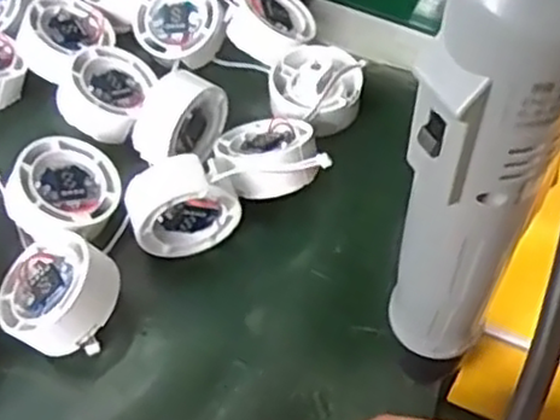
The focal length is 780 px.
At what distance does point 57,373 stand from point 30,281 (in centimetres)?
4.6

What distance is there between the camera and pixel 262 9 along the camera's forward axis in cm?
47.9

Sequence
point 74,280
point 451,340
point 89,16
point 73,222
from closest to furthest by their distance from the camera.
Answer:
point 451,340, point 74,280, point 73,222, point 89,16

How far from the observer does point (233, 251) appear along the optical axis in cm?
42.6

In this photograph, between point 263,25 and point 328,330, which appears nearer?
point 328,330

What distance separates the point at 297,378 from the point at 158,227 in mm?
103

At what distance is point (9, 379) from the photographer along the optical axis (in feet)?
1.231

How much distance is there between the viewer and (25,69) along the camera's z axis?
0.474 m

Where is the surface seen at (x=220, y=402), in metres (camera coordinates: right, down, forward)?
(-0.027, 0.088, 0.356)

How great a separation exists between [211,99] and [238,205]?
0.069 metres

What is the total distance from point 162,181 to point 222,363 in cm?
9.4

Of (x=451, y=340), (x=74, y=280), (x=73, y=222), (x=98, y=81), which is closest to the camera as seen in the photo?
(x=451, y=340)

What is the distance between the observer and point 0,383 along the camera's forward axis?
375 mm

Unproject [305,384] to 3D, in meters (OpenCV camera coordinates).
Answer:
(0.012, 0.081, 0.363)

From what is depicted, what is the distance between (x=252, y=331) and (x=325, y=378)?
0.137 ft

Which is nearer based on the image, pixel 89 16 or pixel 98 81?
pixel 98 81

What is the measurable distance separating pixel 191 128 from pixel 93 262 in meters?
0.107

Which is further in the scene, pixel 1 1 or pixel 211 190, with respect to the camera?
pixel 1 1

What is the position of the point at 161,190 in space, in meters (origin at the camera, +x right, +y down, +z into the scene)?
(-0.059, -0.010, 0.386)

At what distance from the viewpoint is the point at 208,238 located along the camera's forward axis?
412mm

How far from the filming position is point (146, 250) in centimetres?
40.3

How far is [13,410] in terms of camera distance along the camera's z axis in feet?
1.207

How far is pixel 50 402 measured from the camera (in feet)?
1.219
